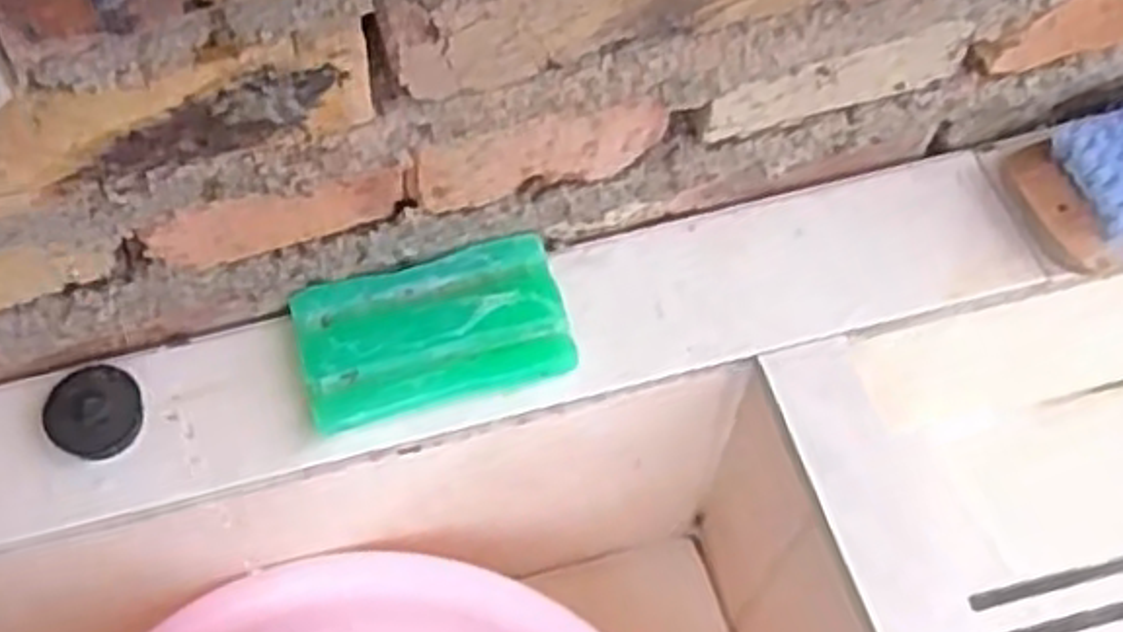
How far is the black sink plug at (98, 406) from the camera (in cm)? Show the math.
Endpoints: (41, 413), (143, 413)
Actual size ≈ 4.0 cm
Apparent size = 143 − 41 = 102 px
Focal length ≈ 1200 px
Depth = focal length × actual size / apparent size = 1200 × 4.0 / 102 = 47.1 cm
